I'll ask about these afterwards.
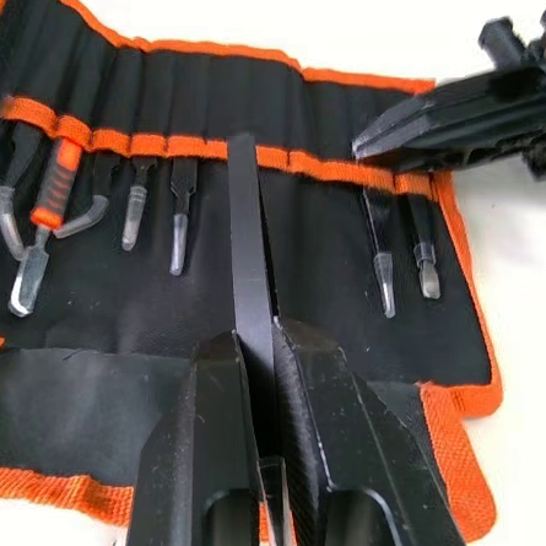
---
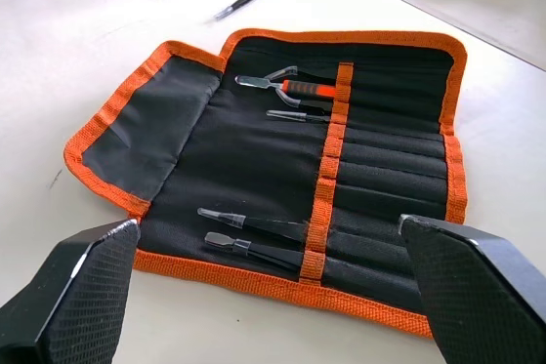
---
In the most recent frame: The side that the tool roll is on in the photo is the left.
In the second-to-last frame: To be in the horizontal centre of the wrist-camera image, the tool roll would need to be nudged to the right.
